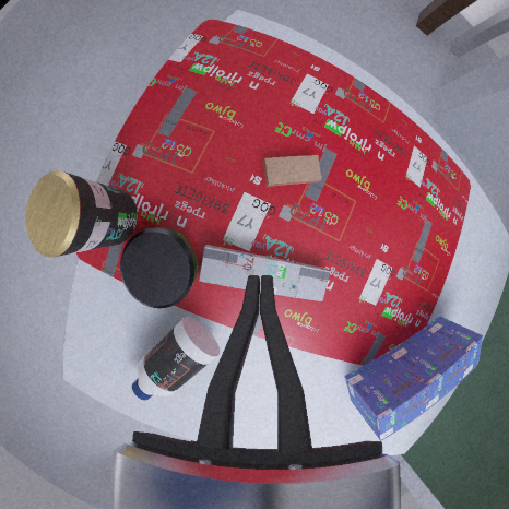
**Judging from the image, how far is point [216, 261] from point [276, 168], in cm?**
11.9 centimetres

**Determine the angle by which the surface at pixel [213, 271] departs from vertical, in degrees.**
90 degrees

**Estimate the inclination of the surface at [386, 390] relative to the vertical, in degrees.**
0 degrees

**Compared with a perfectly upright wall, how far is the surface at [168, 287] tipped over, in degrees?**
90 degrees

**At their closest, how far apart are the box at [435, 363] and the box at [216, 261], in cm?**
14.7 centimetres

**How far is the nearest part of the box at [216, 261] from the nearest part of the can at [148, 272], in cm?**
0.4 centimetres

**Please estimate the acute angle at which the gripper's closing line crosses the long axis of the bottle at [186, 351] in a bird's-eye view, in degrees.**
41 degrees

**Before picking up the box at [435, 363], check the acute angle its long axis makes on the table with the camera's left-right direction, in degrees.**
20 degrees

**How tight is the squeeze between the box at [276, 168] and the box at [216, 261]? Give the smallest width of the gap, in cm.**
7.8 centimetres

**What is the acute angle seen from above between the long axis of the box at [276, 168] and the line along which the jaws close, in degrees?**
8 degrees

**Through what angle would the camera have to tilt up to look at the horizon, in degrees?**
81 degrees

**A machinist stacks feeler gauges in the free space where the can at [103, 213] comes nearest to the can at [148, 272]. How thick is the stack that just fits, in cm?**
1.0 centimetres

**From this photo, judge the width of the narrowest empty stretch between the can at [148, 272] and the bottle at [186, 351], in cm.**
1.9 centimetres

